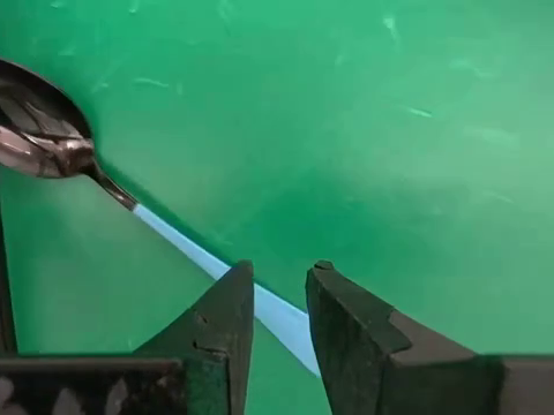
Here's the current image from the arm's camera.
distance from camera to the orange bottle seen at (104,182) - Orange bottle not visible.
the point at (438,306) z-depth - 7 in.
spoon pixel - (46,127)
